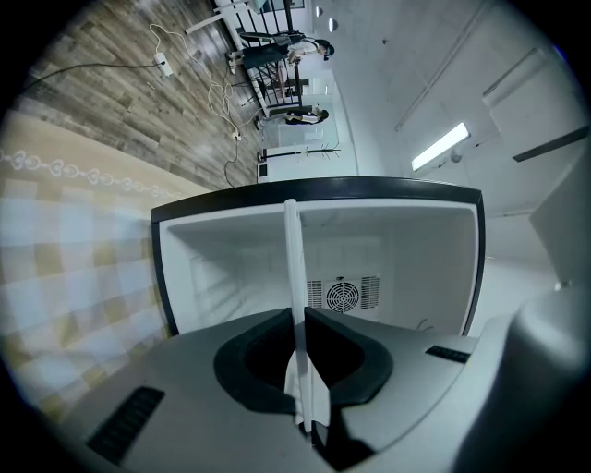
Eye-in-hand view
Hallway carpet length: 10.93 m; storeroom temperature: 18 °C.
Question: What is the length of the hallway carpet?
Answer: The hallway carpet is 10.93 m long.

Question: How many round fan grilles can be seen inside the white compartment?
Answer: There is one round fan grille.

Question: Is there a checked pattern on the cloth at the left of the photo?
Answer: Yes, the cloth at the left has a checked pattern.

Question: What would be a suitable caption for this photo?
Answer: A gripper's view into an open, empty white fridge with a dark rim, in a room with a wood-look floor.

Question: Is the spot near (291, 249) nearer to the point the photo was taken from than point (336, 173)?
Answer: Yes.

